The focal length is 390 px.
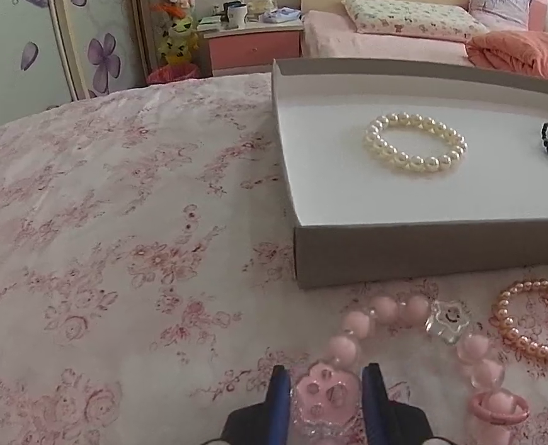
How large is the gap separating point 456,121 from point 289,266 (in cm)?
19.7

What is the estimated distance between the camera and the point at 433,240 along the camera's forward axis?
144 millimetres

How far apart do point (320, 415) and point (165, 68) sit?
2.028 m

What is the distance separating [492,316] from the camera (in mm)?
144

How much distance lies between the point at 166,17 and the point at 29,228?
1.926 meters

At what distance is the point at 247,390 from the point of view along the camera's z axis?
130 millimetres

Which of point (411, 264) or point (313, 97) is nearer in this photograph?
point (411, 264)

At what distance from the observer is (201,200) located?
21.5 centimetres

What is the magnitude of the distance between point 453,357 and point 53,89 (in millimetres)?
1431

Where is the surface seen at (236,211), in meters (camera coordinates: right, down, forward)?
(-0.020, -0.006, 0.205)

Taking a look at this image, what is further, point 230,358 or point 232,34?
point 232,34

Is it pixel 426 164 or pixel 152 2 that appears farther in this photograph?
pixel 152 2

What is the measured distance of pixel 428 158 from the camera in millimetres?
221

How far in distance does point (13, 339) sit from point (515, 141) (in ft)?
1.147

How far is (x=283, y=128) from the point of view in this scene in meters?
0.267

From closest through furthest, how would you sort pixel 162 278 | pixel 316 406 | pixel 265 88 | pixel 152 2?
pixel 316 406, pixel 162 278, pixel 265 88, pixel 152 2

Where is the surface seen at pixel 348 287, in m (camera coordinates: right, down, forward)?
(0.032, 0.028, 0.162)

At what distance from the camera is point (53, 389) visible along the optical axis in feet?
0.434

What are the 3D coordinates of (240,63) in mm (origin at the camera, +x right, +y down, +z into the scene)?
(-182, -786, 1791)

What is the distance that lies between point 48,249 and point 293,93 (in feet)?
0.698

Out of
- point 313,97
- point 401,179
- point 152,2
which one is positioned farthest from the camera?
point 152,2

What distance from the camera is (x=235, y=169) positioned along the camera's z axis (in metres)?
0.236

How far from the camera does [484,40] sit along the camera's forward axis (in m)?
1.219
